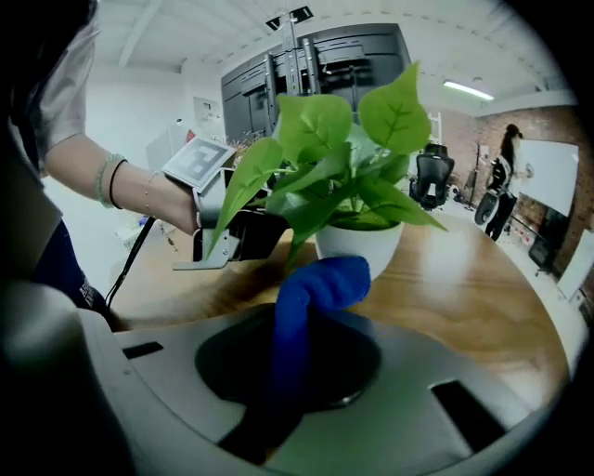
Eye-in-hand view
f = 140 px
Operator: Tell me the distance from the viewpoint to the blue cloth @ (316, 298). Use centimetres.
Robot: 9.5 centimetres
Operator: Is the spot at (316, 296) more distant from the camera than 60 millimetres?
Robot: Yep
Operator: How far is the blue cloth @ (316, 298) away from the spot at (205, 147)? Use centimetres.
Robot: 19.2 centimetres
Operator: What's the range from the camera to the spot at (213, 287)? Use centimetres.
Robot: 19.0 centimetres
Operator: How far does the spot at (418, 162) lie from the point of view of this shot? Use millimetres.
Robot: 1337 millimetres
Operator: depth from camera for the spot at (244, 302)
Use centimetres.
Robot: 16.3 centimetres
